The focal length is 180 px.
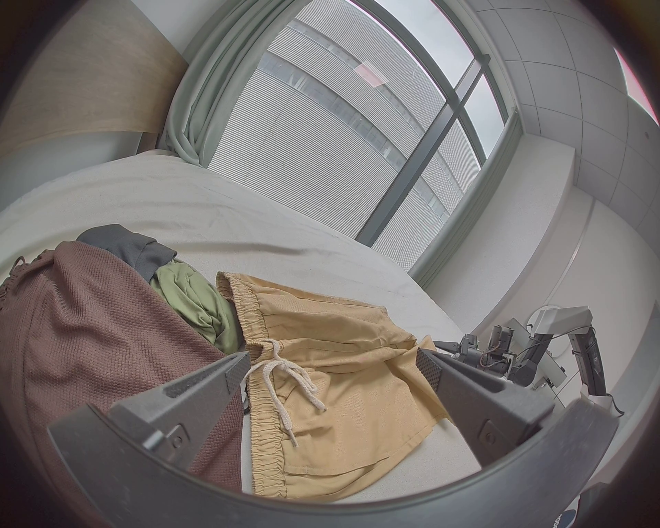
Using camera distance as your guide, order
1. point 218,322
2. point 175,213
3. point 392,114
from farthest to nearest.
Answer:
point 392,114 > point 175,213 > point 218,322

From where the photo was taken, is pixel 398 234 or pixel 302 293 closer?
pixel 302 293

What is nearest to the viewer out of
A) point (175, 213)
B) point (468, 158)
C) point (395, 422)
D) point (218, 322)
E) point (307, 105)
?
point (218, 322)

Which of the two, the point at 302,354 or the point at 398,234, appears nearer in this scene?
the point at 302,354

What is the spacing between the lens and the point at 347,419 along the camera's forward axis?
0.613 ft

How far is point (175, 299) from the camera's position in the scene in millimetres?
152

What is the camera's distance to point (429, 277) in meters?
1.959

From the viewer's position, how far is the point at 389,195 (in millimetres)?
1386

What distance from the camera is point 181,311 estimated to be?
15.0 cm

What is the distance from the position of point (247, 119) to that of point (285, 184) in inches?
18.56

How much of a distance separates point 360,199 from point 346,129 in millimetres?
533

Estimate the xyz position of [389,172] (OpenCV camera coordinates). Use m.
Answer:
(0.494, -0.745, 1.305)

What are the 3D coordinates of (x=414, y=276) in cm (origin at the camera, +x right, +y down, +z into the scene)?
(94.7, 13.3, 184.4)

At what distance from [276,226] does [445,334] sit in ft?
2.814

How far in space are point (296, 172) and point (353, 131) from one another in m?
0.485

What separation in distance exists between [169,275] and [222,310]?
0.254 feet

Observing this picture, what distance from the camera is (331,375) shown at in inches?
9.11

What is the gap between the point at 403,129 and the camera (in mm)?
1121

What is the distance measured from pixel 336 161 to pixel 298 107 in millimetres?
426

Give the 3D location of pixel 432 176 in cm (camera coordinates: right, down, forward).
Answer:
(92.6, -78.8, 135.5)

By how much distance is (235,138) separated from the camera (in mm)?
818

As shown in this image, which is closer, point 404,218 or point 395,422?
point 395,422

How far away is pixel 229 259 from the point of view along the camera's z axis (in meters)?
0.331
